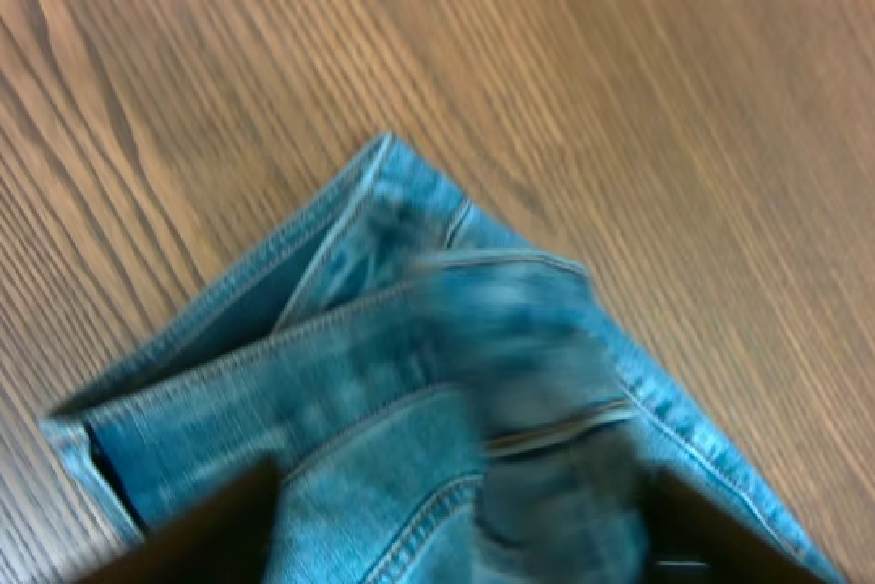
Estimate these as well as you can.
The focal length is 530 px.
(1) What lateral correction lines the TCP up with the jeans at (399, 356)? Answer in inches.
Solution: Centering the tool tip on the jeans calls for a sideways translation of 1.0 inches left.
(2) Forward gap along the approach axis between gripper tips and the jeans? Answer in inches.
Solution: Looking down the gripper's axis, the fingertips are behind the jeans by 3.7 inches.
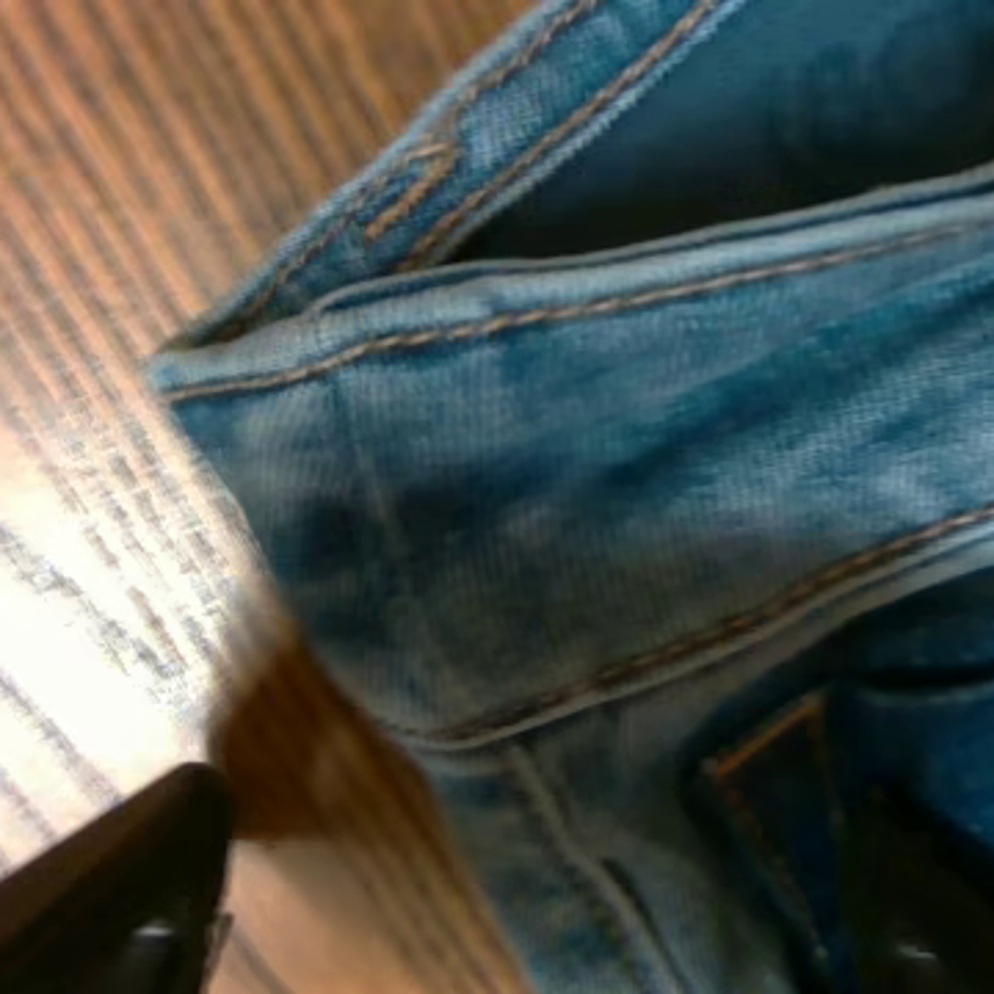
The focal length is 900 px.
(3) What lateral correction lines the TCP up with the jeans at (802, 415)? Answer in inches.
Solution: Centering the tool tip on the jeans calls for a sideways translation of 1.0 inches right.
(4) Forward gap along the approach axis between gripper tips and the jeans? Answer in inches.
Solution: Looking down the gripper's axis, the fingertips are behind the jeans by 0.4 inches.
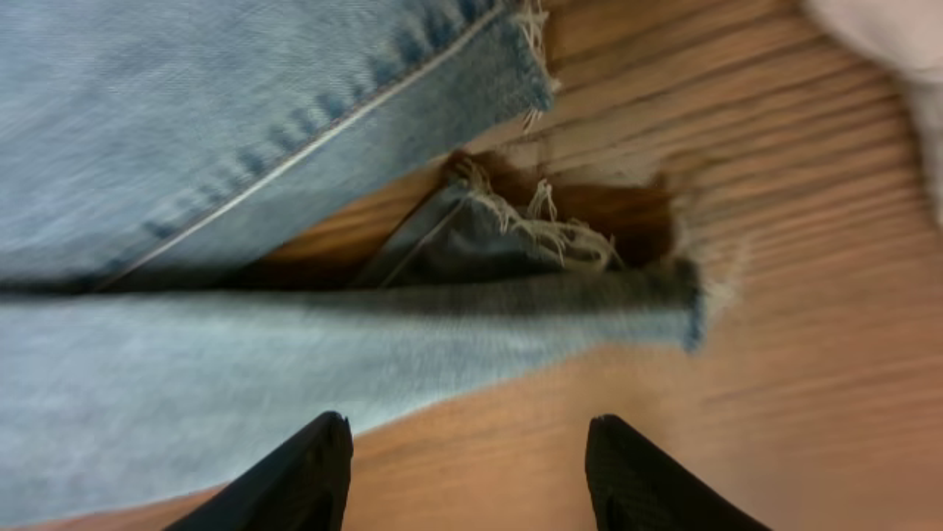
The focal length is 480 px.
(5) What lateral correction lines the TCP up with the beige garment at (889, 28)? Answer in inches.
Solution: Centering the tool tip on the beige garment calls for a sideways translation of 3.1 inches right.
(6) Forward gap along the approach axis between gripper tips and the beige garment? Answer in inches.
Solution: Looking down the gripper's axis, the fingertips are behind the beige garment by 1.1 inches.
